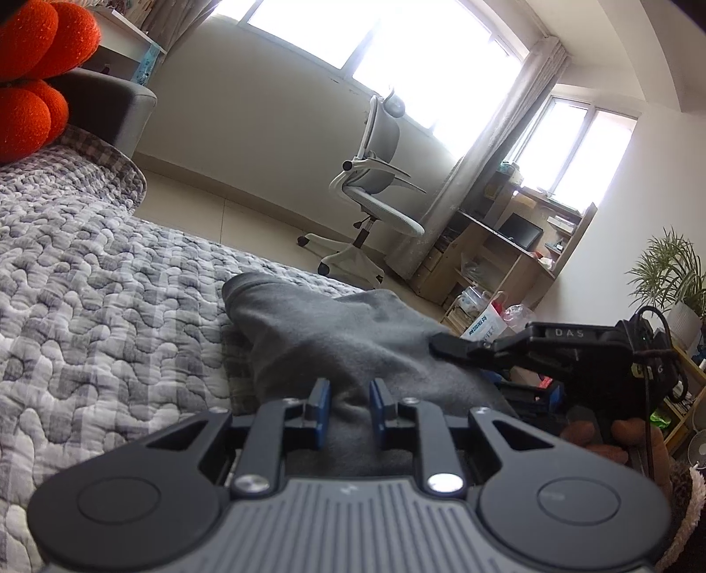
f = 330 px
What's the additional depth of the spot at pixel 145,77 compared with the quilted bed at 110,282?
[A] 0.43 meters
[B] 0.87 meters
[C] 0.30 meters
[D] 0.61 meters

[B]

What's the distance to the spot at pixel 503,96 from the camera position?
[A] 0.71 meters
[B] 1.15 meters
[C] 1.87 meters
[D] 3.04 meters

[C]

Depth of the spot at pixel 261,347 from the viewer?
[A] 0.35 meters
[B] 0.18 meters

[B]

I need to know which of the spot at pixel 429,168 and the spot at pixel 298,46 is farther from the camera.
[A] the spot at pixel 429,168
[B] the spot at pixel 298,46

[A]

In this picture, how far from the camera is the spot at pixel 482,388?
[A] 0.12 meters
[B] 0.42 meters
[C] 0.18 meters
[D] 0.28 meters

[C]

